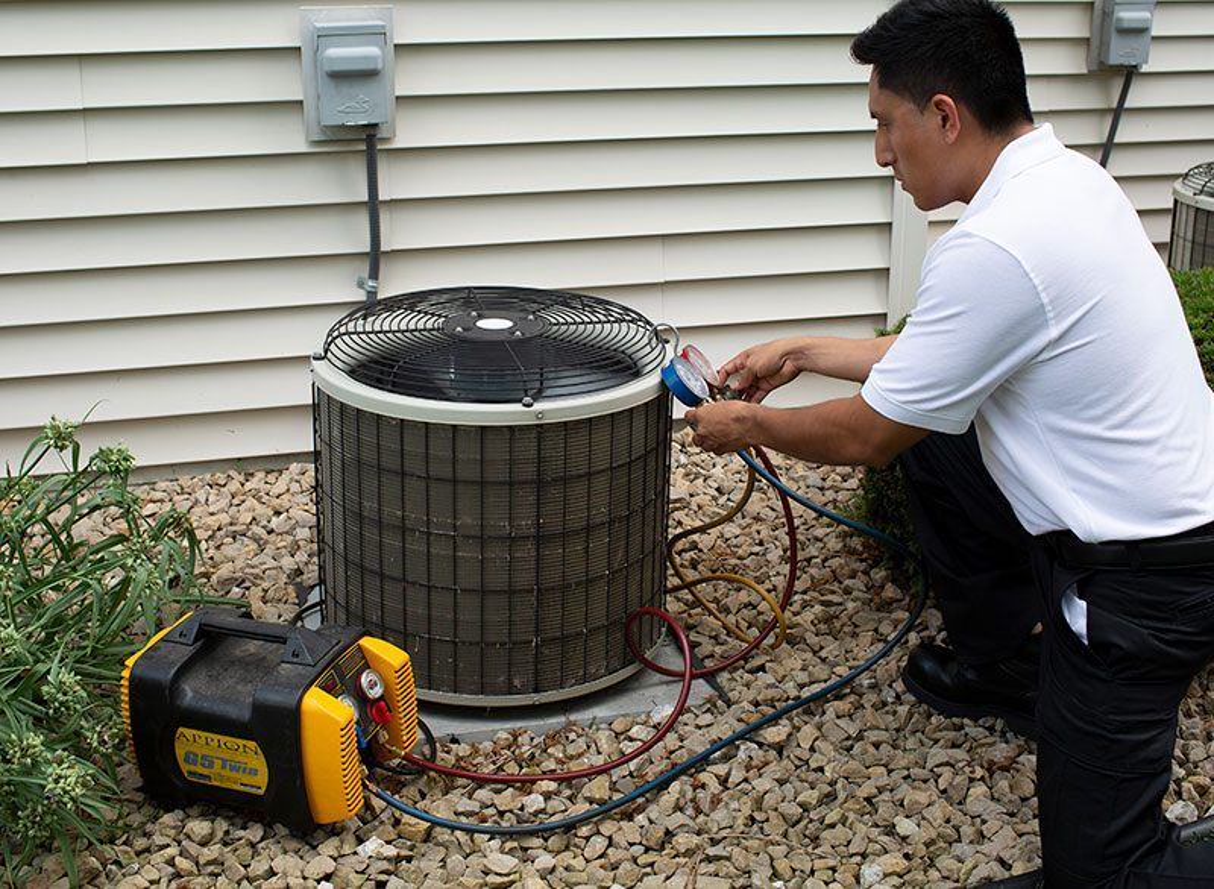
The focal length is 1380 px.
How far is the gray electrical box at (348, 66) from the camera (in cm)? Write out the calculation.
Edges: (347, 7), (347, 140)
True size ≈ 36.9 cm
Apparent size = 140 - 7 = 133 px
Distance = focal length · true size / apparent size = 1380 · 36.9 / 133 = 382.9 cm
